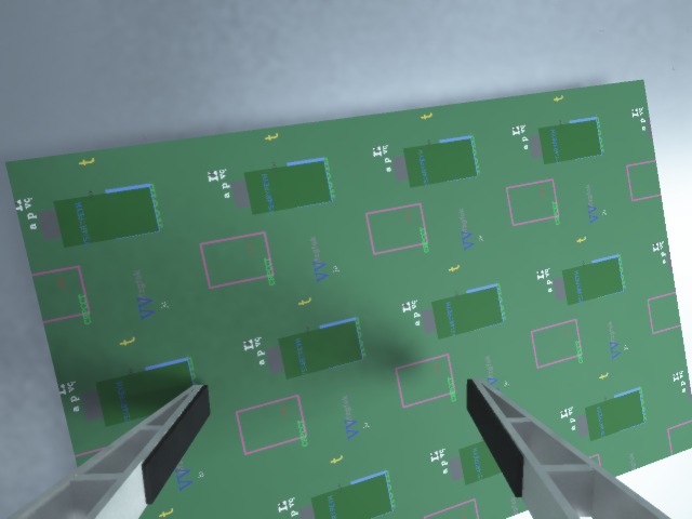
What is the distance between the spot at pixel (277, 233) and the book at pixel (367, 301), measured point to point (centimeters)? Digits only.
3.9
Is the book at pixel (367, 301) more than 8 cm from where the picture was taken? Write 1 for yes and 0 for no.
1
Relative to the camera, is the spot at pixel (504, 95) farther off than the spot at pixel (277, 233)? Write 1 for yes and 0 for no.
1
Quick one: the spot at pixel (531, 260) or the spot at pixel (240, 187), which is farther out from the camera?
spot at pixel (531, 260)
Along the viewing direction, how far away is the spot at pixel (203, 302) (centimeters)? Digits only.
12.8
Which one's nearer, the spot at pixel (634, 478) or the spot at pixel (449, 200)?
spot at pixel (449, 200)
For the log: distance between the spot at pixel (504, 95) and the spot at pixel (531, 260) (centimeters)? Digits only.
7.0
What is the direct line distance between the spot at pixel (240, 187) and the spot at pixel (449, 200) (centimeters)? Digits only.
7.5
